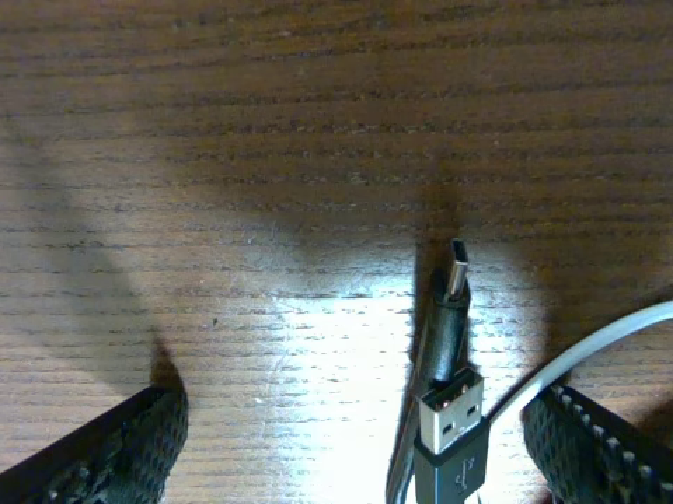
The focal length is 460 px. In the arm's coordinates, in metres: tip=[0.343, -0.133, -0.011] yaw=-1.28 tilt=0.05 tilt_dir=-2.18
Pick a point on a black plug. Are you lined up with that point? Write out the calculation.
Black plug: pixel (449, 420)
Spot straight below the gripper: (354, 408)
Offset right in the image ≈ 0.017 m
Offset up in the image ≈ 0.007 m, ignoring height (the point only appears below the landing spot because of the viewpoint)
Image right, in the arm's axes = (cos(yaw), sin(yaw)) = (cos(-1.28), sin(-1.28)) = (0.287, -0.958)
Image up, in the arm's axes = (-sin(yaw), cos(yaw)) = (0.958, 0.287)
Move = offset right × image right + offset up × image up = 0.017 × (0.287, -0.958) + 0.007 × (0.958, 0.287) = (0.012, -0.014) m
Goal = tip + move = (0.343, -0.133) + (0.012, -0.014) = (0.355, -0.147) m
Distance to move = √(0.012² + (-0.014)²) = 0.018 m
Lined up (within 0.02 m)? 0.018 < 0.02, so yes
